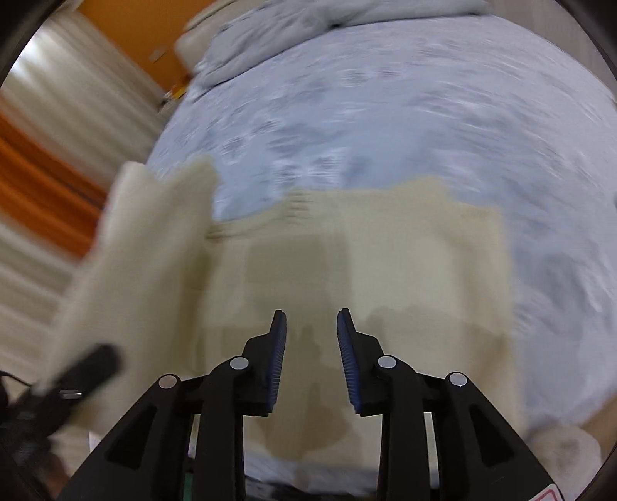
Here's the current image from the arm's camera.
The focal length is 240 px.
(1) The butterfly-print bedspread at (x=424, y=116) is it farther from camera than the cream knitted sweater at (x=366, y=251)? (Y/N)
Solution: Y
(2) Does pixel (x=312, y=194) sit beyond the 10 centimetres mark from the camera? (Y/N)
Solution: Y
